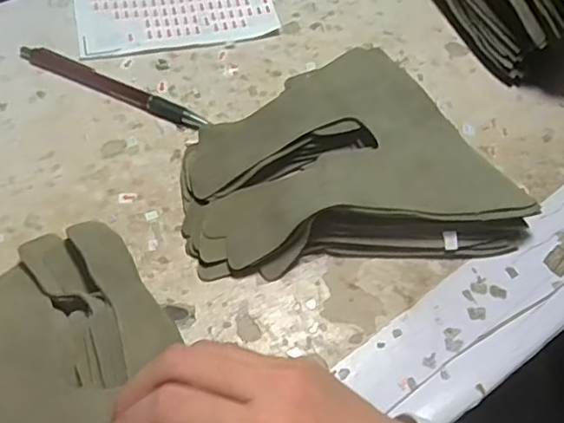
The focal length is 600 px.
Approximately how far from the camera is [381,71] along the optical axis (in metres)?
0.40

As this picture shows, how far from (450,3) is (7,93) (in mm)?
325

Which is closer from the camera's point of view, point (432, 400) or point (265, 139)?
point (432, 400)

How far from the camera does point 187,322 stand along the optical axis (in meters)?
0.34

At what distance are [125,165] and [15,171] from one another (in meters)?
0.07

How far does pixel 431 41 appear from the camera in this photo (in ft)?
1.50

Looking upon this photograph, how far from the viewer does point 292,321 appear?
345mm

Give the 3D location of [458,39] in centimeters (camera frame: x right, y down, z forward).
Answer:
(13.5, -13.2, 46.1)

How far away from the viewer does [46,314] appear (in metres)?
0.29

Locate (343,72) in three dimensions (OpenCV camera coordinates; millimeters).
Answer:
(40, -91, 393)

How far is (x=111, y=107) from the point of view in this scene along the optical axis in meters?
0.41

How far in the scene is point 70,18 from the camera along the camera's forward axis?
442mm

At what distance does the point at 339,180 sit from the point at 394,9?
0.19 metres

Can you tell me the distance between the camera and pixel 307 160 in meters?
0.39

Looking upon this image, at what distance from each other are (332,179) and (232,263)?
0.249ft

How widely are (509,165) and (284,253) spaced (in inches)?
6.80

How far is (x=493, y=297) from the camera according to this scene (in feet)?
1.19

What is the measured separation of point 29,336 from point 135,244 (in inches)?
4.04

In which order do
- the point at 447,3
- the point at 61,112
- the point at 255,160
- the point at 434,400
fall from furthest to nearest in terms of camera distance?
the point at 447,3 > the point at 61,112 > the point at 255,160 > the point at 434,400

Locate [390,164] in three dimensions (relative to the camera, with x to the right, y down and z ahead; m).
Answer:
(0.065, -0.028, 0.360)

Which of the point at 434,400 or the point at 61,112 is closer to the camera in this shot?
the point at 434,400

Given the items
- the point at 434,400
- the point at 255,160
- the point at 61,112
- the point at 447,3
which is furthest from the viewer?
the point at 447,3

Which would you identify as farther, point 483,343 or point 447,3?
point 447,3
